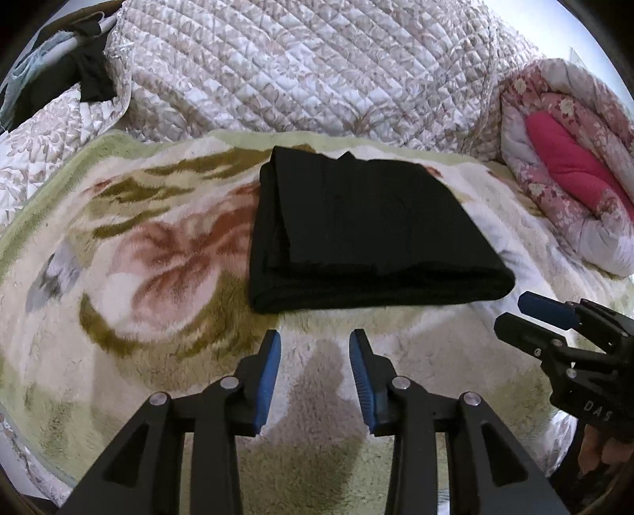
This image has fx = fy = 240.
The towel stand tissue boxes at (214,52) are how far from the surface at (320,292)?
No towel stand tissue boxes visible
So how far away from us is the surface at (340,80) in this picture?
~33.8cm
Which sits further from the lens, the surface at (338,196) or the surface at (421,317)?
The surface at (338,196)
Find a floral fleece blanket and give the pixel.
(159,277)
Looking at this photo, what's the depth of the quilted beige cover at (317,71)?
~32.9cm
